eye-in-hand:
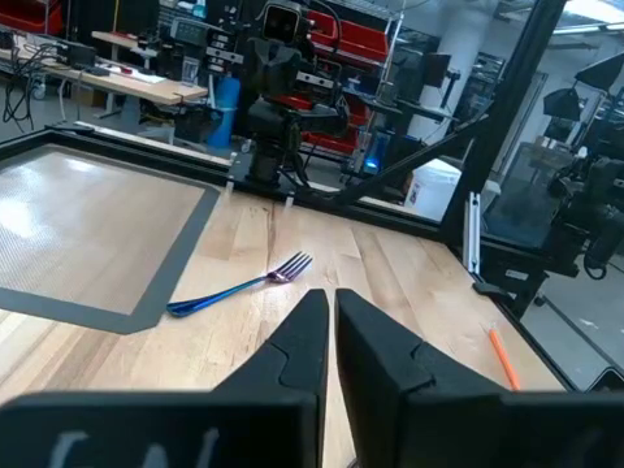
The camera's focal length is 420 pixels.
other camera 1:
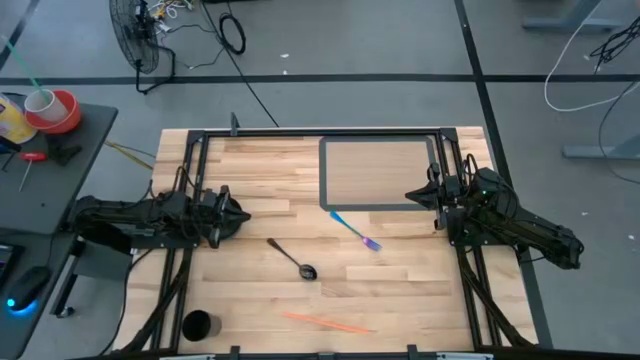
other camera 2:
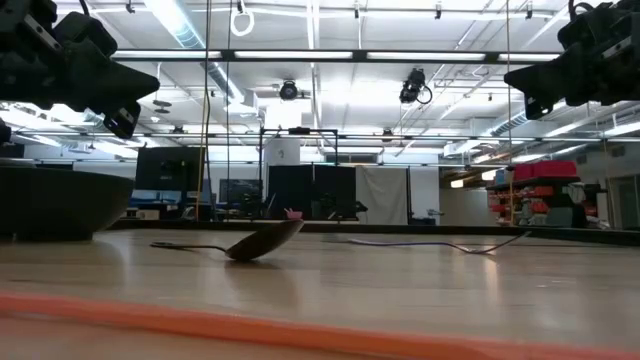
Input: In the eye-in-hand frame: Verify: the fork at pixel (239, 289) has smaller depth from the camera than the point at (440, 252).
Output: yep
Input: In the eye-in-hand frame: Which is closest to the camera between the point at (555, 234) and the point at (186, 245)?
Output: the point at (186, 245)
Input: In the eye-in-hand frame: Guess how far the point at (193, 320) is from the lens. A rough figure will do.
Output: 37 cm
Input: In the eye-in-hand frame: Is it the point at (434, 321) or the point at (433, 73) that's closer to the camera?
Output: the point at (434, 321)
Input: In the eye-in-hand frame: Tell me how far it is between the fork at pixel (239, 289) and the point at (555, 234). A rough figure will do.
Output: 64 cm
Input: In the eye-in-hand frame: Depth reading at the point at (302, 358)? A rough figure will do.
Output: 7 cm
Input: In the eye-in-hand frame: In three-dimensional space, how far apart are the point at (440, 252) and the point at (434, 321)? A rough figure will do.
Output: 27 cm
